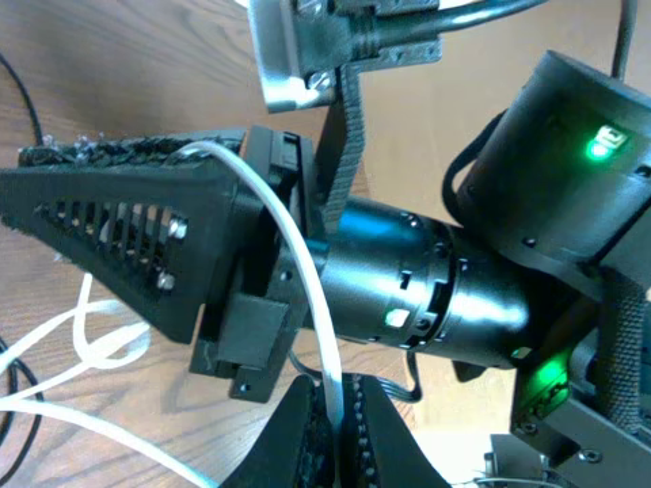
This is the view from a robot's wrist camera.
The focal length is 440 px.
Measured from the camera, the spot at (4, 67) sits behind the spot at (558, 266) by 25.0 cm.
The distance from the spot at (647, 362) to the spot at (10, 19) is 54.2 cm.
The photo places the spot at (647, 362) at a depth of 15.7 cm.
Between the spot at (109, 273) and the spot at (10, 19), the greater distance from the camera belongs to the spot at (10, 19).
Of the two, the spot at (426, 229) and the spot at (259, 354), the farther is the spot at (426, 229).
